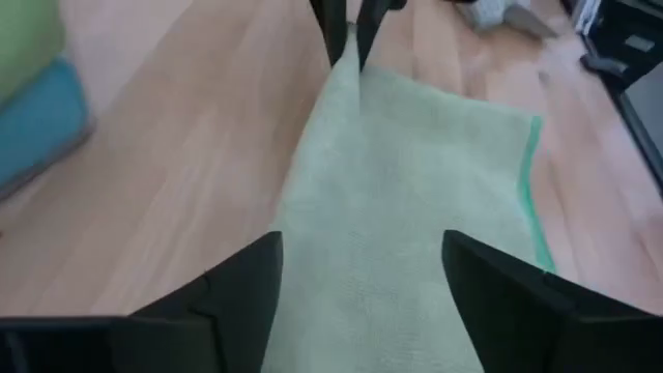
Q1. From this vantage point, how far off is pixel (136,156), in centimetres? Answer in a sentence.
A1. From the viewpoint of this photo, pixel (136,156) is 17.5 centimetres away.

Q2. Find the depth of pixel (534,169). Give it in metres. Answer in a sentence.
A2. In this image, the depth of pixel (534,169) is roughly 0.257 metres.

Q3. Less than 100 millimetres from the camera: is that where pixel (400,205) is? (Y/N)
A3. N.

